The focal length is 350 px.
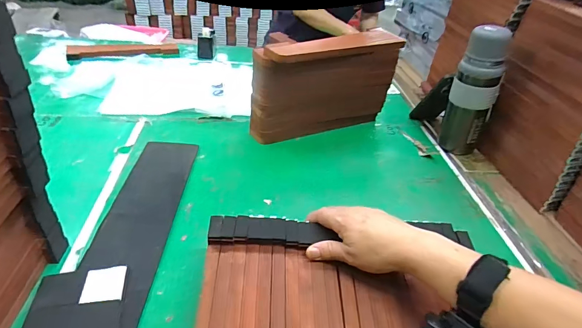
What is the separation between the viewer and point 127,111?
769mm

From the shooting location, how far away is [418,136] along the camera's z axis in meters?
0.804

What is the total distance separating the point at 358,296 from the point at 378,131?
0.493 m

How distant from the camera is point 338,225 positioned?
1.324 ft

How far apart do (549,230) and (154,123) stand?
76.1 cm

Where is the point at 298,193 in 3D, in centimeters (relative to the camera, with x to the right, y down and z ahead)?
(1.3, 5.2, 60.6)

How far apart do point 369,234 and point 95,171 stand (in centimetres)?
48.7

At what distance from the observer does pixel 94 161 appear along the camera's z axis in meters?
0.632

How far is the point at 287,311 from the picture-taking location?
14.62 inches

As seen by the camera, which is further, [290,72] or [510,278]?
[290,72]

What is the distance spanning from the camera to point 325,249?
16.18 inches

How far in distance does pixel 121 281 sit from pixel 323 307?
0.817ft

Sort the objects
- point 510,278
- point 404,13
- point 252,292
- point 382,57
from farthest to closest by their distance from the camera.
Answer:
1. point 404,13
2. point 382,57
3. point 252,292
4. point 510,278

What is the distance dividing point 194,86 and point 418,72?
688mm

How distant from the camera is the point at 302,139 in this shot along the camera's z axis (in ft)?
2.456

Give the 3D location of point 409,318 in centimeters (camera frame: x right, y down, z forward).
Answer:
(12.8, 16.7, 38.1)

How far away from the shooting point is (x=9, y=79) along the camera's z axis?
314 millimetres

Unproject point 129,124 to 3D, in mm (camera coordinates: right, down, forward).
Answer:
(-335, -82, 733)

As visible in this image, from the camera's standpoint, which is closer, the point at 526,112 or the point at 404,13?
the point at 526,112

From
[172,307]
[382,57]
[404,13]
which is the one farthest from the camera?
[404,13]

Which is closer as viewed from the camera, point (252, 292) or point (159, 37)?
point (252, 292)

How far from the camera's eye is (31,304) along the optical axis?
1.329 feet

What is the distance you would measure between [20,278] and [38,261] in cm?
3.3
